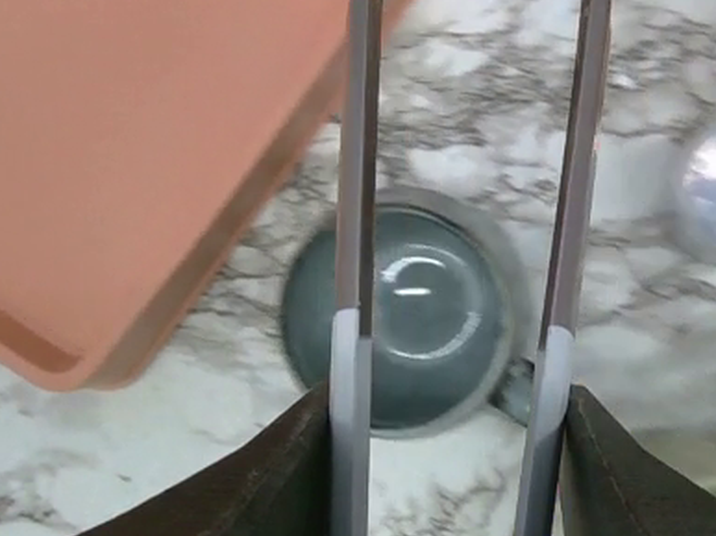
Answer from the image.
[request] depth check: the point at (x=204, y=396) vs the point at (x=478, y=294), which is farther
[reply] the point at (x=204, y=396)
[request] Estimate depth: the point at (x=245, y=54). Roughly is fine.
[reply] 35 cm
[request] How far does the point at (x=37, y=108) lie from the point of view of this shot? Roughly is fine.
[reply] 37 cm
